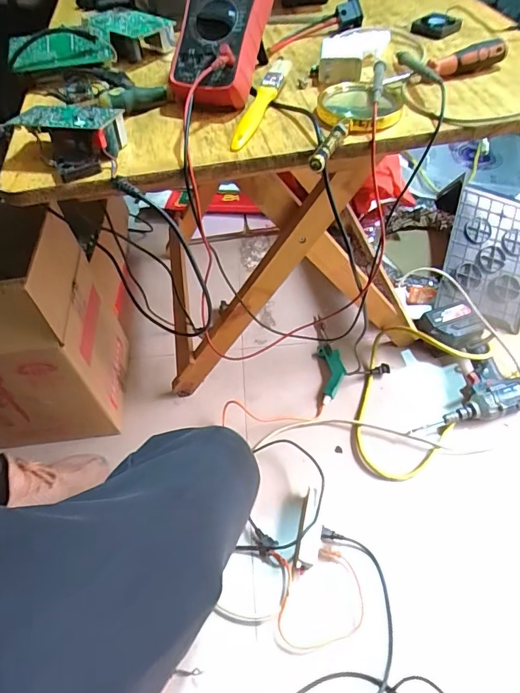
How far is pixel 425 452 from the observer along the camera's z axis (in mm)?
794

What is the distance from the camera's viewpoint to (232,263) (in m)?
1.141

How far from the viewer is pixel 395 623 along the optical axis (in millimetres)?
650

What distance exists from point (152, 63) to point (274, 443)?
62.0 cm

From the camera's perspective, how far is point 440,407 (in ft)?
2.772

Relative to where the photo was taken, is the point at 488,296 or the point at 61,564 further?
the point at 488,296

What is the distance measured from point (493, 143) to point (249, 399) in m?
1.081

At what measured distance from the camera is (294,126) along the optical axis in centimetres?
46.2

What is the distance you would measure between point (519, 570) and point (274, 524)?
394 mm

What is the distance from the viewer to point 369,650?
626mm

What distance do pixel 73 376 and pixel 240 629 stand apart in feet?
1.513

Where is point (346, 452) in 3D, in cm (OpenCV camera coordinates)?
(16.1, 19.8, 81.2)

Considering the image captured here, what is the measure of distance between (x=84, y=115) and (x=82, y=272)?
0.376m

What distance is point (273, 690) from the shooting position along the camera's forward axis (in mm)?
609

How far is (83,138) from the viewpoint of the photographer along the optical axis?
418 millimetres

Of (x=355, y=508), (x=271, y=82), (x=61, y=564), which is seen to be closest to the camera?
(x=61, y=564)

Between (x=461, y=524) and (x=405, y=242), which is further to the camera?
(x=405, y=242)

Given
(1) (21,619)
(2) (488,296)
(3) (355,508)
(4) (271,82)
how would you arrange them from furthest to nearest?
(2) (488,296) > (3) (355,508) > (4) (271,82) > (1) (21,619)

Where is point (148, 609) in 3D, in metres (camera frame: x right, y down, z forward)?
(-0.084, 0.200, 0.331)

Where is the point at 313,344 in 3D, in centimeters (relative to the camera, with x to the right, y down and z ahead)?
(11.5, -0.5, 94.4)

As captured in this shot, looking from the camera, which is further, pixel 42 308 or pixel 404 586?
pixel 404 586

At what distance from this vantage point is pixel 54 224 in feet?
2.143

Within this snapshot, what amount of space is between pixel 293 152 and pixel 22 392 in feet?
1.885
